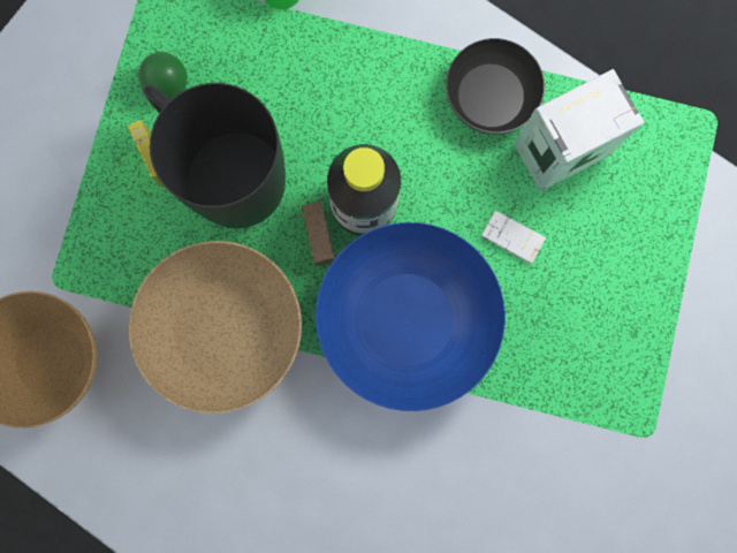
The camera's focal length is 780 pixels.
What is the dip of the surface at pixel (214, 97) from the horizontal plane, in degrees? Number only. 89
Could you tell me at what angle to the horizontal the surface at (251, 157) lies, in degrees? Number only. 0
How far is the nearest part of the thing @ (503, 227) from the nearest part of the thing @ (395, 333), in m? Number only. 0.036
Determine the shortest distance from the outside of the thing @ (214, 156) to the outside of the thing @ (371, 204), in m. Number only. 0.037
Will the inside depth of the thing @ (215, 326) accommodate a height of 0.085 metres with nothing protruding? No.
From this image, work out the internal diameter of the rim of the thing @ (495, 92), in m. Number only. 0.084
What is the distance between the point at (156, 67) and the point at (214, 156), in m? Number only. 0.089
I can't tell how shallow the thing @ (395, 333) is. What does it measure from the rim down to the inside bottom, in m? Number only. 0.047
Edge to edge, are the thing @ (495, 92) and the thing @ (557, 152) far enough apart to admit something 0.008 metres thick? No.
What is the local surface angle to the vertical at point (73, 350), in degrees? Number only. 90
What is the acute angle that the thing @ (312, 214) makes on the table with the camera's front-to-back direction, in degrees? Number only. 15
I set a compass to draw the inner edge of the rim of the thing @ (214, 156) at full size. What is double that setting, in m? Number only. 0.095
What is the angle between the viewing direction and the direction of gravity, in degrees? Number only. 8
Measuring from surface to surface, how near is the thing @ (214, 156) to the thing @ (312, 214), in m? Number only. 0.020
